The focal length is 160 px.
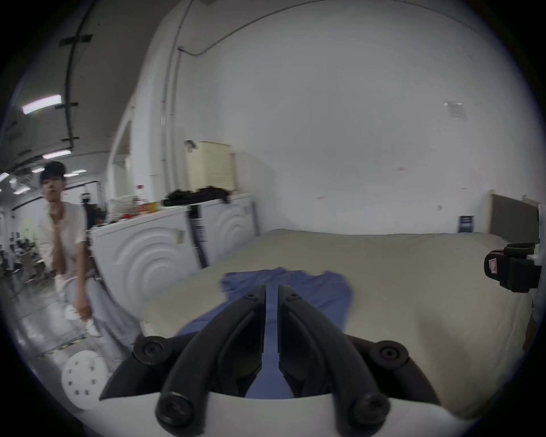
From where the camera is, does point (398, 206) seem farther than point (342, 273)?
Yes

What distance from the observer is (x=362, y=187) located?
3.472 ft

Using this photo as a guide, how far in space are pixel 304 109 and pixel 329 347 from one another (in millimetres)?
1433

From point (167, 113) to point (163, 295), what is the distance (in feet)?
6.31

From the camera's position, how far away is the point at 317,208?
4.132 ft

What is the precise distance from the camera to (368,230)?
109.1cm

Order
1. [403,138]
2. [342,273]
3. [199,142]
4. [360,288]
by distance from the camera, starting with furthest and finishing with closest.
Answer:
[199,142] > [403,138] > [342,273] > [360,288]

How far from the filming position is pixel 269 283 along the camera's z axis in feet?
1.97

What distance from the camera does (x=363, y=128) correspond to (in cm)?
94.5

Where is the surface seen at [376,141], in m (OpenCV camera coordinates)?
(0.746, -0.561, 0.924)

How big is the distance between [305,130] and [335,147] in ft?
0.92

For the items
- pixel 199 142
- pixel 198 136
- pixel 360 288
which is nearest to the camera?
pixel 360 288

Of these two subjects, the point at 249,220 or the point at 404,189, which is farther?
the point at 249,220

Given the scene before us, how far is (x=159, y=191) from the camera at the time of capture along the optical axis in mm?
1425

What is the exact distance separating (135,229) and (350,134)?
1447 millimetres

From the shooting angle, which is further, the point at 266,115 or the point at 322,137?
the point at 266,115

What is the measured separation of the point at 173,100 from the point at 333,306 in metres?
2.40

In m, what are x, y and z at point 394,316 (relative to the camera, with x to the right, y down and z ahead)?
(0.351, 0.281, 0.323)

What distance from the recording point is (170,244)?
73.2 cm

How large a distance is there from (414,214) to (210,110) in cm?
228.1

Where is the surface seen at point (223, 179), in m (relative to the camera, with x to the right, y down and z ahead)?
(-0.449, -0.362, 1.385)

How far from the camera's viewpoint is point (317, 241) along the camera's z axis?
1011 mm

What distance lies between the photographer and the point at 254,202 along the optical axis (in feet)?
5.06
